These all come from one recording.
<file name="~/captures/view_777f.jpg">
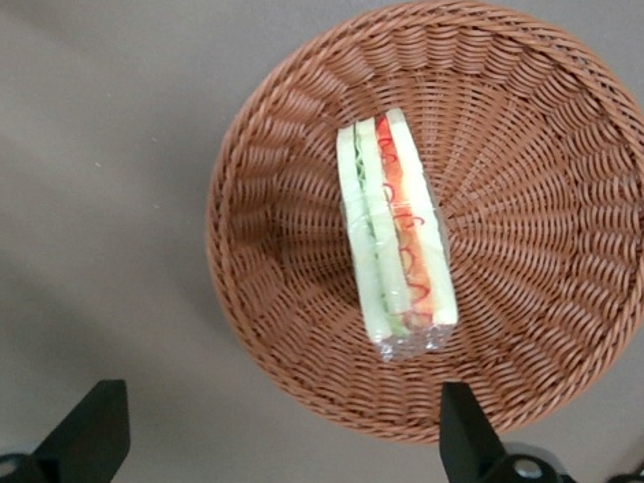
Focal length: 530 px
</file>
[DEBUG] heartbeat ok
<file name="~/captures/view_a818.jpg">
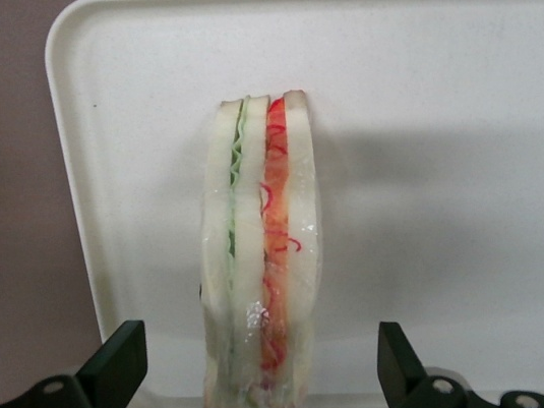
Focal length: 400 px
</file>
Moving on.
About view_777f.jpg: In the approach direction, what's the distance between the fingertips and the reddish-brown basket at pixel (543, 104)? 21.0cm.
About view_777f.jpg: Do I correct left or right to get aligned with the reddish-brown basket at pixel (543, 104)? Right.
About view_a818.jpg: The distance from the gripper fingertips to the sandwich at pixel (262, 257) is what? 3.1cm.
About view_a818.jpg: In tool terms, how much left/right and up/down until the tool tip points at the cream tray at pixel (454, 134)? Right by 10.0cm, up by 7.9cm.
